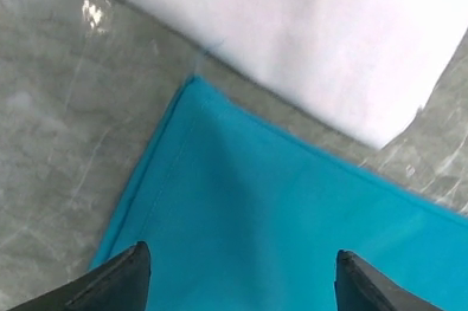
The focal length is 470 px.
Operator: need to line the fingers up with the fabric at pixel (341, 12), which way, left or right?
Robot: right
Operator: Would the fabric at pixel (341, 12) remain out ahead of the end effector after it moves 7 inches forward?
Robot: no
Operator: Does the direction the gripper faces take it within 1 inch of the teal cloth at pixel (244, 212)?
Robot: no
